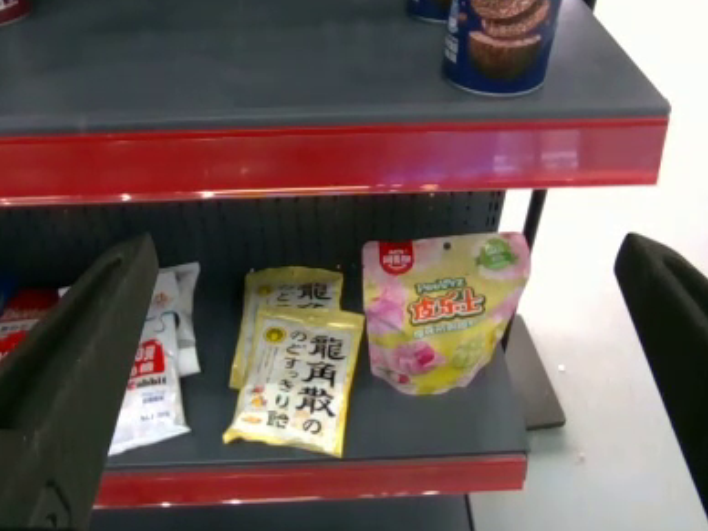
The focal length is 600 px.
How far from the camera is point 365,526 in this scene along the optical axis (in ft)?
3.386

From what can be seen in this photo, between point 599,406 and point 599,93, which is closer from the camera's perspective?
point 599,93

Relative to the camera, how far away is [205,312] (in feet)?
2.682

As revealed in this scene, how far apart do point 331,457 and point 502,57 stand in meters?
0.467

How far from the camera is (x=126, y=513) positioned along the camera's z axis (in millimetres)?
1025

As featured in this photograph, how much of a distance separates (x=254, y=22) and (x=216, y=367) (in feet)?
1.425

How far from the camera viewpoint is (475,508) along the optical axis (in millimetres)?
1211

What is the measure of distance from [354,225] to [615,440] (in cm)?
87.1

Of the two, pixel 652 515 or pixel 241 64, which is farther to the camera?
pixel 652 515

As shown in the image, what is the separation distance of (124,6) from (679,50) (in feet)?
9.026

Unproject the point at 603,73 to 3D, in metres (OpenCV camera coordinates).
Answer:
(0.162, -0.125, 0.399)

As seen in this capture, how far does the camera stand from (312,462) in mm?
660

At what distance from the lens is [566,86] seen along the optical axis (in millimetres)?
386

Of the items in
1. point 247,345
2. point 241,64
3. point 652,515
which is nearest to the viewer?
point 241,64

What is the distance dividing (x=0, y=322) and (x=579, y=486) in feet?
3.643

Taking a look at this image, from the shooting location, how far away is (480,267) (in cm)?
63.1

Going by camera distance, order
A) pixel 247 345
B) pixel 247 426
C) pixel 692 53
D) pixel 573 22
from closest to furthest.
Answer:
pixel 573 22 < pixel 247 426 < pixel 247 345 < pixel 692 53

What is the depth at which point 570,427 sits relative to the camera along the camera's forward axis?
4.402 ft

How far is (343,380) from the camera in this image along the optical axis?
0.720m

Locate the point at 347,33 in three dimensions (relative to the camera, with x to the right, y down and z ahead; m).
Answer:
(-0.005, -0.172, 0.450)

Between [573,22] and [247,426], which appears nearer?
[573,22]

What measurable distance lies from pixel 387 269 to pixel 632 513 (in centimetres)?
93.7

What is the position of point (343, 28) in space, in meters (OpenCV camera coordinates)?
(-0.008, -0.178, 0.457)
